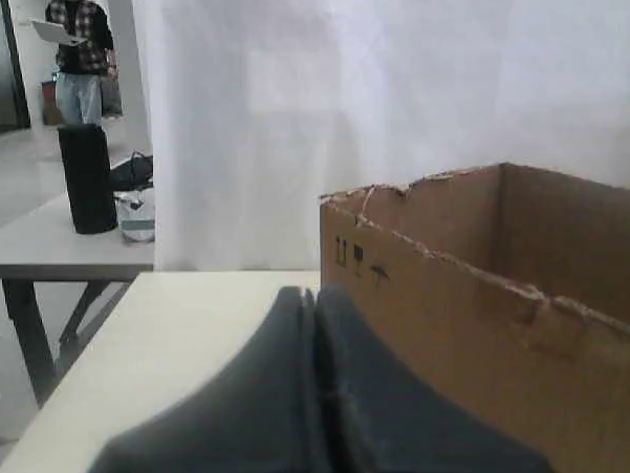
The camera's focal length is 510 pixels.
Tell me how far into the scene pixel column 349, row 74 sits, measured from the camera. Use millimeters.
Somewhere near 643 mm.
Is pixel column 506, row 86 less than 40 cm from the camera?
Nope
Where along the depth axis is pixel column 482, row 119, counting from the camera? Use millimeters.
I'd estimate 665 mm.
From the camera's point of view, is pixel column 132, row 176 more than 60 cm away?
Yep
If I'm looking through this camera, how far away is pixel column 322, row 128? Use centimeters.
I'd say 67 cm.
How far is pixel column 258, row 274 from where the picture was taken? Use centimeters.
74 cm.
